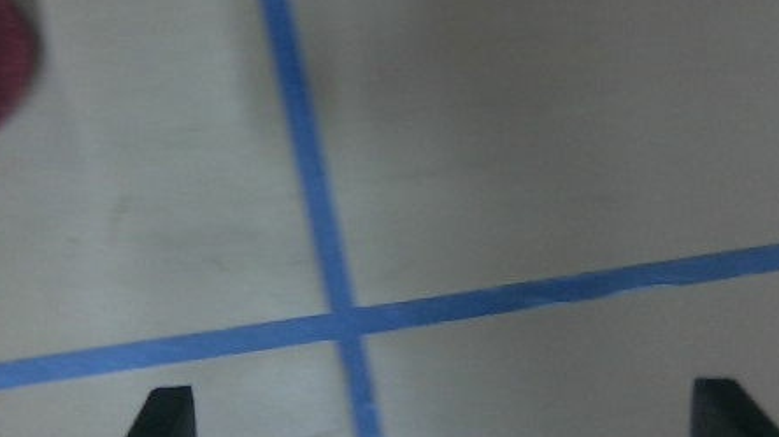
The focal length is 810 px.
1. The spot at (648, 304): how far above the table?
Roughly 0.0 centimeters
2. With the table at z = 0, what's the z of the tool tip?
Roughly 12.5 centimeters
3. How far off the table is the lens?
Roughly 27.5 centimeters
